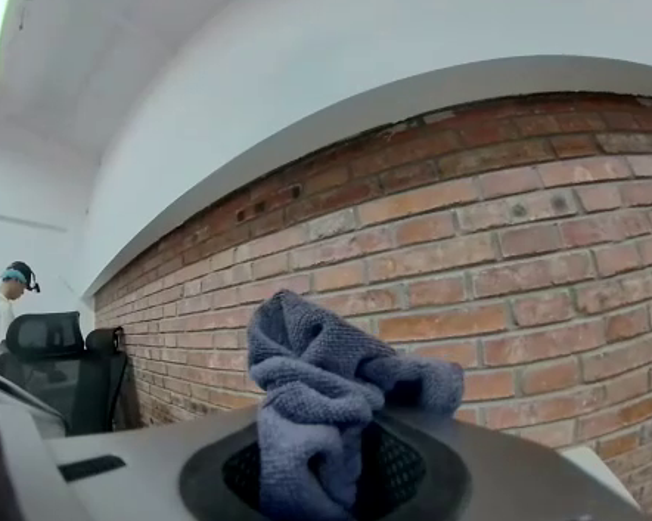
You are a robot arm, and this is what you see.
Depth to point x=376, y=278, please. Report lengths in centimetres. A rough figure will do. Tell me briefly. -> Point x=376, y=278 has a depth from the camera of 42 centimetres.
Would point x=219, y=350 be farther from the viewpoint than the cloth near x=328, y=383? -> Yep
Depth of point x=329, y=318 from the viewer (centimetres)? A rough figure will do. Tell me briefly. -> The distance between the lens and point x=329, y=318 is 9 centimetres.
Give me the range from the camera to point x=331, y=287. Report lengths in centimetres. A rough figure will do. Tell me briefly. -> Relative to the camera, point x=331, y=287 sits at a depth of 46 centimetres.
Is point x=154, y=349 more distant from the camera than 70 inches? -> Nope
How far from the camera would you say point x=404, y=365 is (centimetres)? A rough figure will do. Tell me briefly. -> From where the picture was taken, point x=404, y=365 is about 8 centimetres away.
